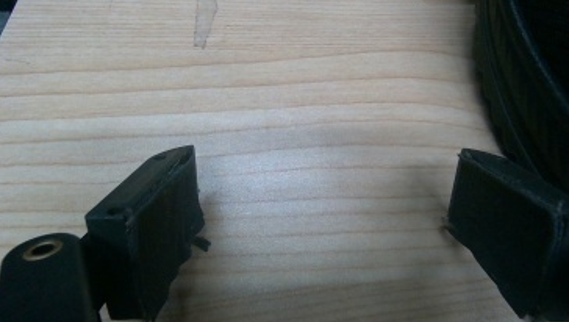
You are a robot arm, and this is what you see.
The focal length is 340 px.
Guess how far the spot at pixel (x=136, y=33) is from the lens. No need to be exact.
14 centimetres from the camera.
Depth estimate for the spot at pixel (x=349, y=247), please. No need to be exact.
The depth is 10 centimetres.
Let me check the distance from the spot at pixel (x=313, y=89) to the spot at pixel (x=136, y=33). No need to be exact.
8 centimetres or so.
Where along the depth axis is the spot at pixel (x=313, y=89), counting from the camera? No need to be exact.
I'd say 12 centimetres.
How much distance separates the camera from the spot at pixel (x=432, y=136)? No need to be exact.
Depth: 11 centimetres.
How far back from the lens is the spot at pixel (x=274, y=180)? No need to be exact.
Depth: 11 centimetres.
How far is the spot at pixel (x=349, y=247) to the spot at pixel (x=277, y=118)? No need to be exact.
Around 5 centimetres, point to point.
